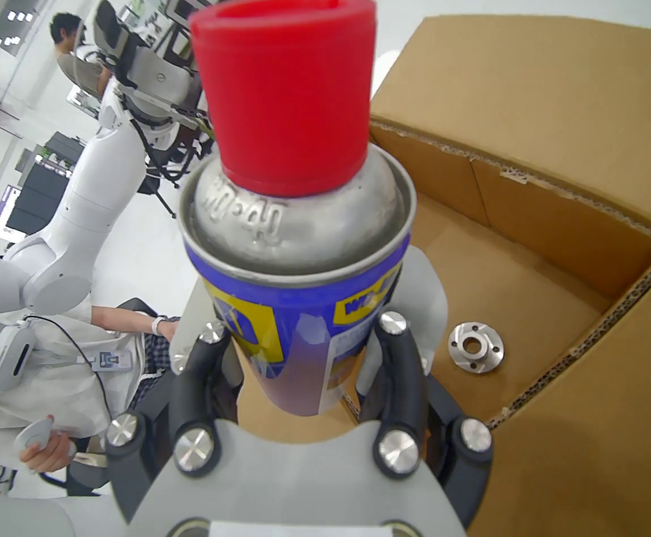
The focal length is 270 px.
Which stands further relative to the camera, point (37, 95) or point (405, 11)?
point (37, 95)

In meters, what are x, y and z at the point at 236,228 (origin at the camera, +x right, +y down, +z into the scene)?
(-0.021, -0.009, 0.061)

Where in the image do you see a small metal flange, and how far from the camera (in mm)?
(474, 347), 320 mm

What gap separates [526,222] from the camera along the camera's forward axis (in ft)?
0.867

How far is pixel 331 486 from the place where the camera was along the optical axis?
0.052 m

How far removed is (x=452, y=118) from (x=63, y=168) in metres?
5.676

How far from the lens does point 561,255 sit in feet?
0.862

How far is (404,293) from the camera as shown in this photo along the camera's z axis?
0.100 m

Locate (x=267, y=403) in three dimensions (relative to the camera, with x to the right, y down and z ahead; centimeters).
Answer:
(-5.8, 13.4, 26.5)

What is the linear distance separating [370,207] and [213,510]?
0.070 metres

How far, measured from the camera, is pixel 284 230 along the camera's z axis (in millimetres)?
59

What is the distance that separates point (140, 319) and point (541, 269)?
0.966 metres

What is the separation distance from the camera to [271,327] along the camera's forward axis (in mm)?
74

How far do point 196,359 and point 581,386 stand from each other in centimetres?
20.1

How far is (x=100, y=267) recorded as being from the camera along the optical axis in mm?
3112

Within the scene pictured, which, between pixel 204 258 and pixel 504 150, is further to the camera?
pixel 504 150

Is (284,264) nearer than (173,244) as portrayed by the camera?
Yes

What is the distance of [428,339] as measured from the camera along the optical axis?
95 millimetres

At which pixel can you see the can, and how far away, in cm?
[294, 258], 6.1 cm
